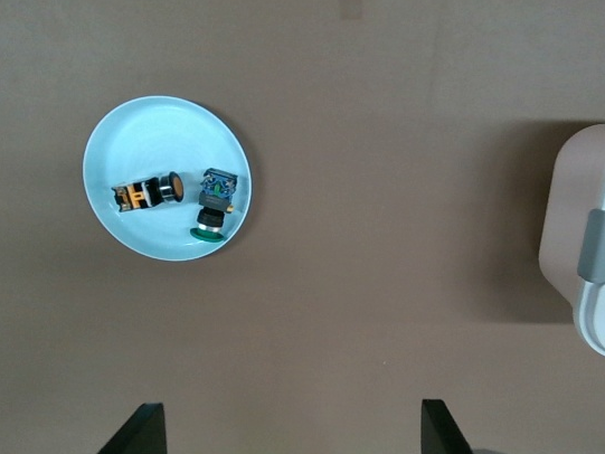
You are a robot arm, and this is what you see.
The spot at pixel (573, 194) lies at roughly 41 centimeters from the camera.
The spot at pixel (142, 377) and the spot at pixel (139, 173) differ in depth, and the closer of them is the spot at pixel (139, 173).
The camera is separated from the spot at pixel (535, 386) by 57 centimeters.
